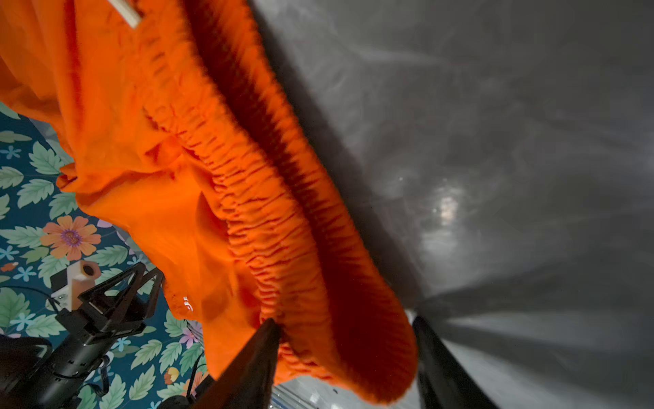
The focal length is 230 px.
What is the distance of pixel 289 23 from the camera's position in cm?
6.3

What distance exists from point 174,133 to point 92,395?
0.838 metres

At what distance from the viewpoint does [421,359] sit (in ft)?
0.259

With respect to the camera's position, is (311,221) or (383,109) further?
(311,221)

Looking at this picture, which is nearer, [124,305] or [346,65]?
[346,65]

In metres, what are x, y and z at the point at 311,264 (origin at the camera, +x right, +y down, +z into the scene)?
(-0.011, 0.022, 0.080)

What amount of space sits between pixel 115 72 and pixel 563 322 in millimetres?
208

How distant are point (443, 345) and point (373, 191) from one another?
51 mm

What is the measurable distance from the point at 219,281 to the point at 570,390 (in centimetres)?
15.1

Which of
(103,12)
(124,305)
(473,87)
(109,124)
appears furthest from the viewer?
(124,305)

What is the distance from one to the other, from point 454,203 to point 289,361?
0.273 feet

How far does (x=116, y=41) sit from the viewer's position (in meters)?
0.100

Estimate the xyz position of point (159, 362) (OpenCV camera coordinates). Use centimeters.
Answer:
(-50.9, 42.9, 63.1)

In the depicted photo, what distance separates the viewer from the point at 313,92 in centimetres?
6.9

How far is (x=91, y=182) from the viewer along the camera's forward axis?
19.4cm

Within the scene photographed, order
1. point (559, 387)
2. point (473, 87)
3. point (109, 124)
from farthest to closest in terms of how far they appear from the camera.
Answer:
point (109, 124)
point (559, 387)
point (473, 87)

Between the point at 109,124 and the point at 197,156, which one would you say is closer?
the point at 197,156

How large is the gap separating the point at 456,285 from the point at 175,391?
90.2cm

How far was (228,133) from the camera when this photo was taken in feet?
0.241

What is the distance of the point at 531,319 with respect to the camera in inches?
2.61

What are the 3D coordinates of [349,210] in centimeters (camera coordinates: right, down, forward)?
(0.3, 0.5, 8.5)

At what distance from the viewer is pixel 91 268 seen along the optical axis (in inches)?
15.59

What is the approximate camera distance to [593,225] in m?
0.048
